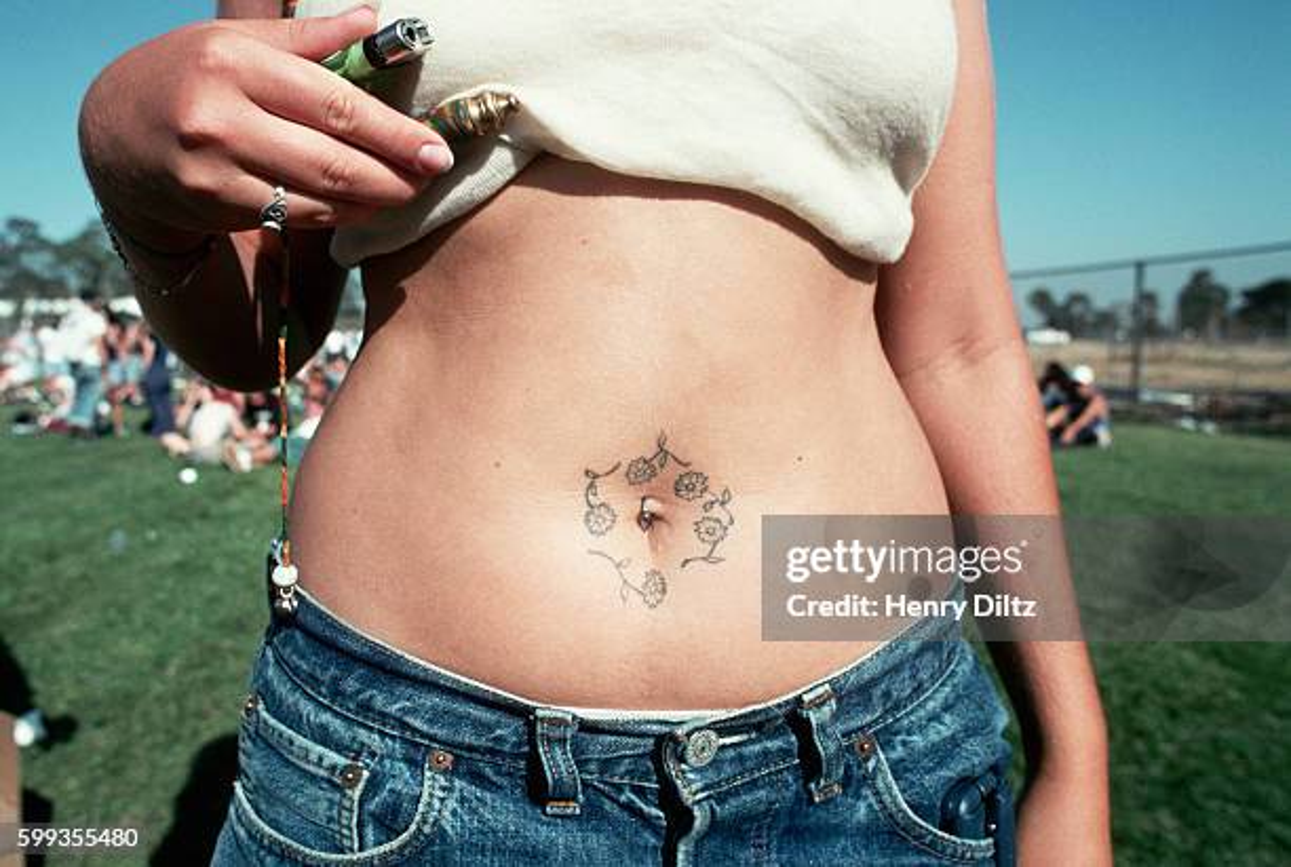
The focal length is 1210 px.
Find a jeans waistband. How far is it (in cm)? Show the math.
Pixel: (608, 739)
Opposite edges: (273, 657), (931, 688)
Apparent size = sqrt((931 - 273)^2 + (688 - 657)^2) = 659 px
Physical size: about 29.2 cm
Depth = focal length * physical size / apparent size = 1210 * 29.2 / 659 = 53.6 cm
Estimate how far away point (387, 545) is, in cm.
55.2
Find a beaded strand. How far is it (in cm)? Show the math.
Pixel: (281, 543)
Opposite edges: (281, 188), (285, 614)
Apparent size = sqrt((285 - 281)^2 + (614 - 188)^2) = 426 px
Physical size: about 20.0 cm
Depth = focal length * physical size / apparent size = 1210 * 20.0 / 426 = 56.8 cm
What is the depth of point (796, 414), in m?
0.58
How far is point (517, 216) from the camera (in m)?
0.56
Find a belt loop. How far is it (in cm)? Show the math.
Pixel: (823, 741)
Opposite edges: (817, 686), (827, 798)
Apparent size = sqrt((827 - 817)^2 + (798 - 686)^2) = 112 px
Physical size: about 5.1 cm
Depth = focal length * physical size / apparent size = 1210 * 5.1 / 112 = 55.1 cm
